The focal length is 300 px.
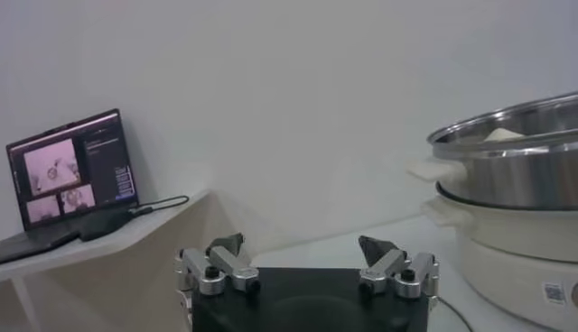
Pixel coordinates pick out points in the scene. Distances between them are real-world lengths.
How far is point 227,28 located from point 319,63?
0.234m

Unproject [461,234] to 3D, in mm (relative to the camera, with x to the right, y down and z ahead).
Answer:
(235, 91, 404)

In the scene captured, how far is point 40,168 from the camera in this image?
786 mm

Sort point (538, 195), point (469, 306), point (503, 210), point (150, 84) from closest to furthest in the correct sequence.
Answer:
point (538, 195) < point (503, 210) < point (469, 306) < point (150, 84)

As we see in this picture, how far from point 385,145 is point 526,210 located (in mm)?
411

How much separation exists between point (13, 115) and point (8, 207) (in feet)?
0.883

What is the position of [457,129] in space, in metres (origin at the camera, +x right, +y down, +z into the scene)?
(0.272, -0.062, 0.481)

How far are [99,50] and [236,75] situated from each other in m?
0.363

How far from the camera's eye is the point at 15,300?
0.890 metres

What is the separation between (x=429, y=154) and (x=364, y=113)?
179mm

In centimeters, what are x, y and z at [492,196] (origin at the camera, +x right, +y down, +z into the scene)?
(22.3, 3.2, 32.5)

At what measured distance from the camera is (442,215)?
388mm

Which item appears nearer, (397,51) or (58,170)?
(397,51)

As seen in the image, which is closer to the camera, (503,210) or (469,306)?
(503,210)

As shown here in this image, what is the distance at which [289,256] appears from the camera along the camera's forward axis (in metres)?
0.702

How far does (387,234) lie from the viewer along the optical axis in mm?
662

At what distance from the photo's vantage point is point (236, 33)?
698 millimetres

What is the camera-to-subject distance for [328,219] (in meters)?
0.743

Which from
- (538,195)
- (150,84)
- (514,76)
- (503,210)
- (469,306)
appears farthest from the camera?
(150,84)

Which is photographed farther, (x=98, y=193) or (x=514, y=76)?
(x=98, y=193)

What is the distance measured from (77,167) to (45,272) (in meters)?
0.367

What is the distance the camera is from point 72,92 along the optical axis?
2.540 ft

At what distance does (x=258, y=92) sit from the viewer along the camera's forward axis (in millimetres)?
714
